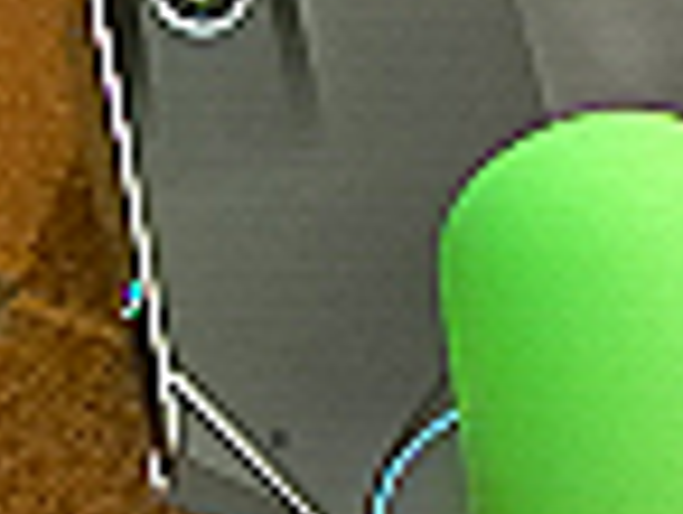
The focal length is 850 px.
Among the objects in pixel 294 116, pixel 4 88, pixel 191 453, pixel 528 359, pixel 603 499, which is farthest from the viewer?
pixel 4 88

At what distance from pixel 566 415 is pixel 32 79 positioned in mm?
654

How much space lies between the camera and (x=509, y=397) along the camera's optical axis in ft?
0.45

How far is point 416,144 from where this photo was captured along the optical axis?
1.433 ft

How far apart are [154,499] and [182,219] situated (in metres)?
0.37

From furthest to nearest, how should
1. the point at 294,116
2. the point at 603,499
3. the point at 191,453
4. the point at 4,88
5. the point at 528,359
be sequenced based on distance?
1. the point at 4,88
2. the point at 294,116
3. the point at 191,453
4. the point at 528,359
5. the point at 603,499

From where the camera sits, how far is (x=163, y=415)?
39.0cm

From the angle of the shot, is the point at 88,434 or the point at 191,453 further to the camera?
the point at 88,434

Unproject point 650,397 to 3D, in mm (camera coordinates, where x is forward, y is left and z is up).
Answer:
(112, -41, -18)

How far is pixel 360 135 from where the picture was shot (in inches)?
16.99

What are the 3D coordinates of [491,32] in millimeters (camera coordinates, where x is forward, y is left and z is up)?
(458, -81, 122)

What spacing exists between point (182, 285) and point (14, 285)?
13.32 inches

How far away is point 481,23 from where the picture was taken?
0.46 meters

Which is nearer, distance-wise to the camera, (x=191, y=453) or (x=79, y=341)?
(x=191, y=453)

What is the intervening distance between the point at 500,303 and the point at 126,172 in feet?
0.95

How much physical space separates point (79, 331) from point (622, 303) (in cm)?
61.6

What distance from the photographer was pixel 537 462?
12.4 centimetres

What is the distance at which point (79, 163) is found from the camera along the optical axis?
0.69m

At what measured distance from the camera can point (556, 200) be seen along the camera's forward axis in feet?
0.49

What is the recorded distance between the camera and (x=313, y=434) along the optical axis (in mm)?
395

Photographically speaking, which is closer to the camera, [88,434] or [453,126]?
[453,126]

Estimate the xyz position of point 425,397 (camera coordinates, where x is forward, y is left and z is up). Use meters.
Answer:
(0.409, -0.041, -0.068)

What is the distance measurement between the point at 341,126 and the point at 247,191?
60 millimetres
